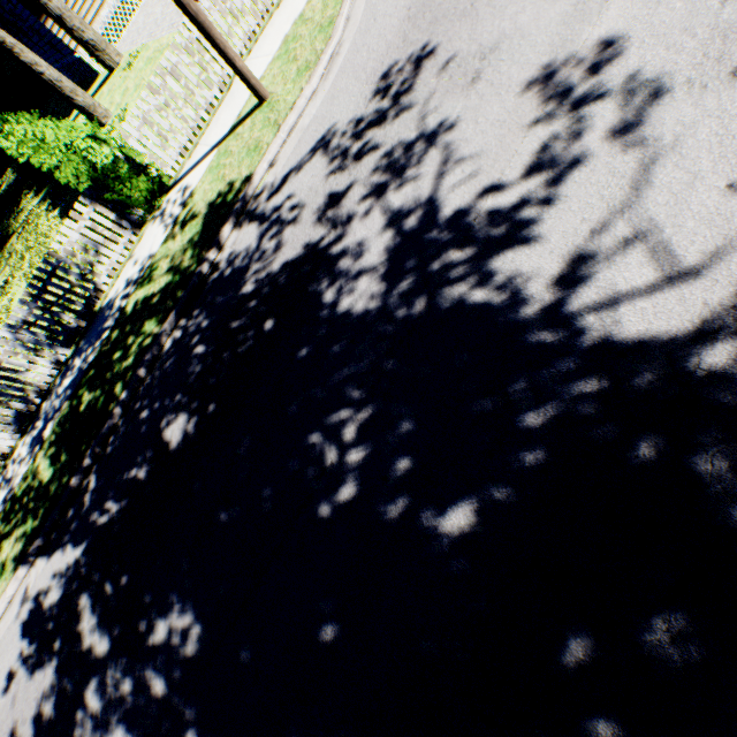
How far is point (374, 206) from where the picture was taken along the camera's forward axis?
4703mm

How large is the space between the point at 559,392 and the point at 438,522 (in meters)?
1.44

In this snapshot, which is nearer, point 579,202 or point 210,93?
point 579,202

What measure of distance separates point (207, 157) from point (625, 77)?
24.6ft

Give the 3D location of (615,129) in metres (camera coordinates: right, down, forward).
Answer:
(2.22, -2.15, 3.32)

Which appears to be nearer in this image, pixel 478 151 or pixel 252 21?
pixel 478 151

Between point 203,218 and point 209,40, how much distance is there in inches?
111

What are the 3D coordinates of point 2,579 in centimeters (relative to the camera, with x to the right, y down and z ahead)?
(-669, 387, 674)

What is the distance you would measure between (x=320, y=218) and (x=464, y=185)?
2.12m

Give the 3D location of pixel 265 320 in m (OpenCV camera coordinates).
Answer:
(-1.45, -0.67, 5.17)

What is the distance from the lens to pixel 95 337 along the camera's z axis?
8023mm

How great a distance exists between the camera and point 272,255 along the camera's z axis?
220 inches

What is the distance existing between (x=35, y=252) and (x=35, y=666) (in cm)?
1444

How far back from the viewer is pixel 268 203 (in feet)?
20.1

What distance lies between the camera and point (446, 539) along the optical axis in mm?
2996

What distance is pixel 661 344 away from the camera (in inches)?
104

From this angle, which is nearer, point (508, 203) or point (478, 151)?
point (508, 203)

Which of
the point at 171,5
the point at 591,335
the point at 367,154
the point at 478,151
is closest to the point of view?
the point at 591,335

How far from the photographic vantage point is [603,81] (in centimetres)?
353

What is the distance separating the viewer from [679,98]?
10.2 feet

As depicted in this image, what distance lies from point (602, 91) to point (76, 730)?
9321 millimetres

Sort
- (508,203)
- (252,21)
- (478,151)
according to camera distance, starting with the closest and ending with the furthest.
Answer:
(508,203) < (478,151) < (252,21)

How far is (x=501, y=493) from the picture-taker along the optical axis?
288cm
